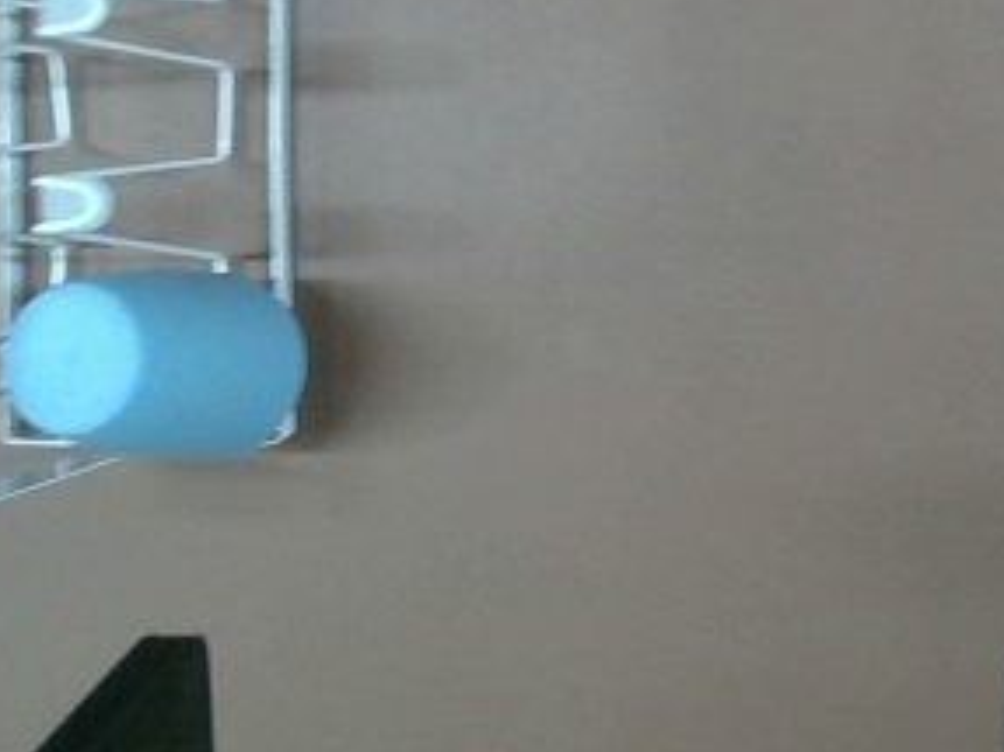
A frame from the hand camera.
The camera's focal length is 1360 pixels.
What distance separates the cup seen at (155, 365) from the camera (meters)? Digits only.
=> 0.47
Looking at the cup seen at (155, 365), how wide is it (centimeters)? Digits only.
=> 7
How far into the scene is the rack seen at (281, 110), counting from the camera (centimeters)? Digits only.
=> 62
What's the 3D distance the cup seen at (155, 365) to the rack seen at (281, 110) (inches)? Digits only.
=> 7
